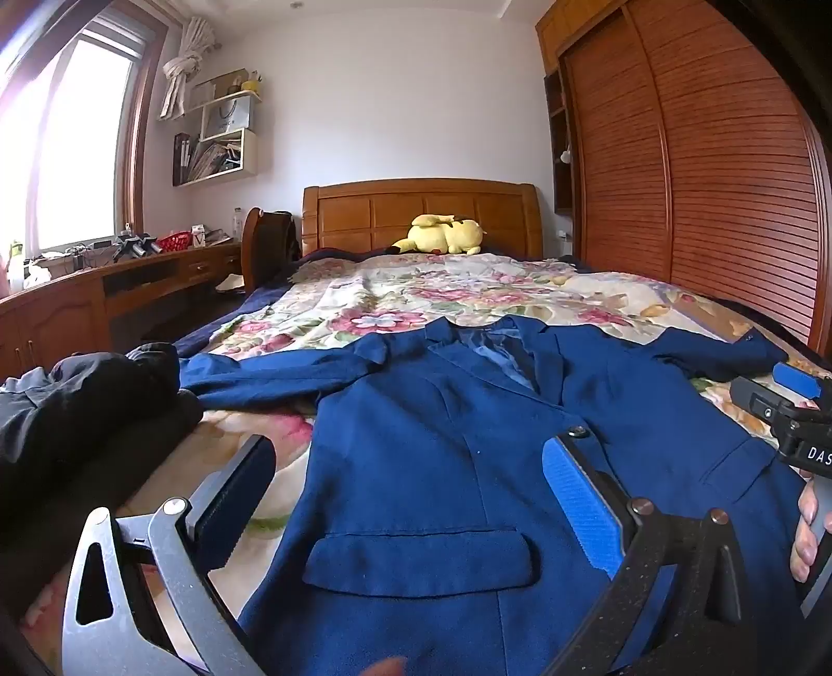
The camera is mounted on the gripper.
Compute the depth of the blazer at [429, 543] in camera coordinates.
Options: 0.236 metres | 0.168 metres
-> 0.168 metres
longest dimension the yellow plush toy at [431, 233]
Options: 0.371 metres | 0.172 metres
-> 0.371 metres
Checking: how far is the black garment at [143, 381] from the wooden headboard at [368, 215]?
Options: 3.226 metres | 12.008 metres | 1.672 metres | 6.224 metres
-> 1.672 metres
